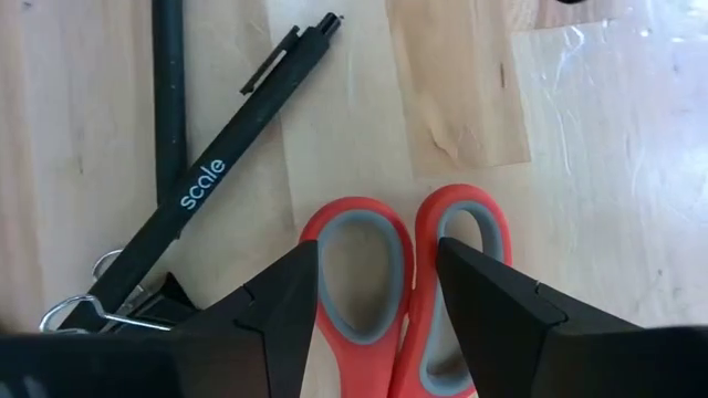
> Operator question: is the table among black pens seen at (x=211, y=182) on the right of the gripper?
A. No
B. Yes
A
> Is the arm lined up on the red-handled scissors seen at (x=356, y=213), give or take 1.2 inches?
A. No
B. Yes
B
